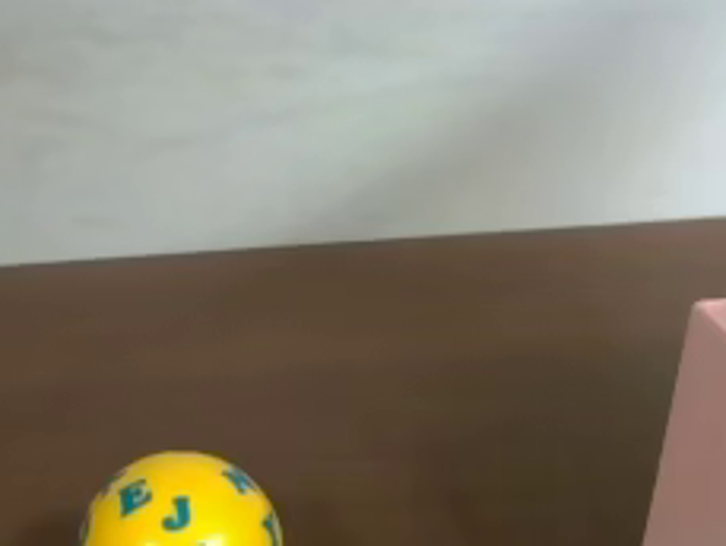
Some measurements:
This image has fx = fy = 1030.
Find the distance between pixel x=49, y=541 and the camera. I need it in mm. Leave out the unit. 369
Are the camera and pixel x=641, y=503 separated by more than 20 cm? yes
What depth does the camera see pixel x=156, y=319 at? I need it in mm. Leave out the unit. 540
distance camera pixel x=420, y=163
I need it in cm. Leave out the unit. 62.6
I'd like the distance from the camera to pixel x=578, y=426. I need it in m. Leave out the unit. 0.456
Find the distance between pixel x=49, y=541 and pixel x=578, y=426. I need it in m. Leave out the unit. 0.229
